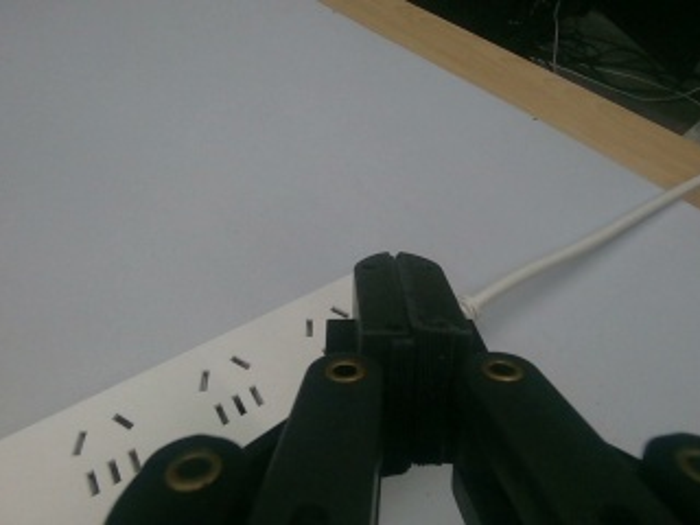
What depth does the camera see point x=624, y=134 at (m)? Approximately 0.335 m
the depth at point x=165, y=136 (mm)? Approximately 290 mm
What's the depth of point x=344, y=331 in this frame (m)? Approximately 0.088 m
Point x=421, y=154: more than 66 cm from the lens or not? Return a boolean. False
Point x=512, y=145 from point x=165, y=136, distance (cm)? Approximately 21.7 cm
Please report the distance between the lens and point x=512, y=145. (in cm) Approximately 30.2 cm
